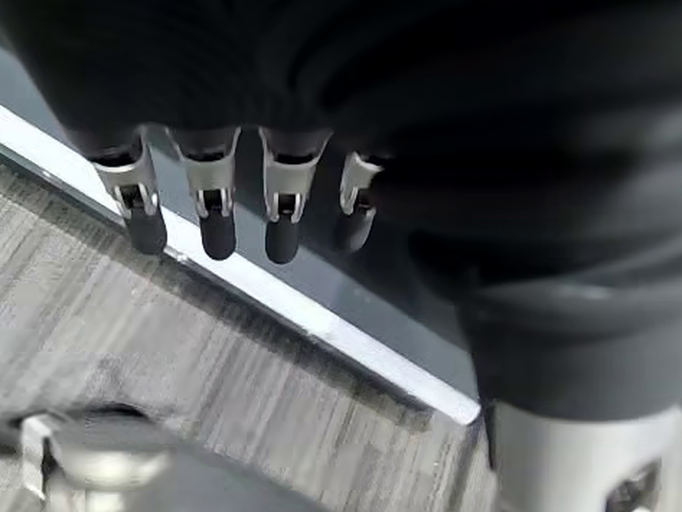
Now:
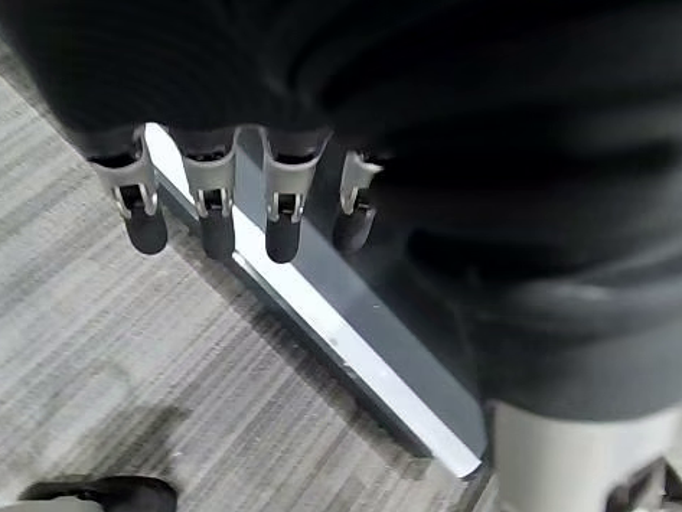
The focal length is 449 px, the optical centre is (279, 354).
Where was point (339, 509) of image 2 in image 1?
[364, 477]
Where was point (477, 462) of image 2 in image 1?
[478, 405]
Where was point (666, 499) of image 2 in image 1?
hidden
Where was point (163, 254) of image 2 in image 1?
[144, 288]
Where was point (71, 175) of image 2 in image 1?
[32, 233]
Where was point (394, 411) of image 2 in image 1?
[398, 382]
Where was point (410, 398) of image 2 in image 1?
[409, 366]
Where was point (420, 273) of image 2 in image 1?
on the gripper
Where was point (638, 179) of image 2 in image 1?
on the gripper
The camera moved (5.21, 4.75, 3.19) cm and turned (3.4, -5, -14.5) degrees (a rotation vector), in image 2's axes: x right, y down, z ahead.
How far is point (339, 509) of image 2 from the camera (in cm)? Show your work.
Match in image 1: (364, 477)
Lens distortion: small
Corrected for the turn = (364, 477) rotated by (-3.4, 5, 14.5) degrees = (369, 532)
Disparity in x = 369 - 339 = 30 px
Pixels from centre = 369 - 279 = 90 px
Depth = (focal length × move right - pixels from centre × move ahead) / disparity = (449 × 5.21 - 90 × 3.19) / 30 = (2339.29 - 287.1) / 30 = 2052.19 / 30 = 68.4 cm
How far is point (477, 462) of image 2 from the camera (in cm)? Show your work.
Match in image 1: (478, 405)
Lens distortion: small
Corrected for the turn = (478, 405) rotated by (-3.4, 5, 14.5) degrees = (505, 491)
Disparity in y = 491 - 462 = 29 px
Pixels from centre = 491 - 354 = 137 px
Depth = (focal length × move down - pixels from centre × move ahead) / disparity = (449 × 4.75 - 137 × 3.19) / 29 = (2132.75 - 437.03) / 29 = 1695.72 / 29 = 58.5 cm
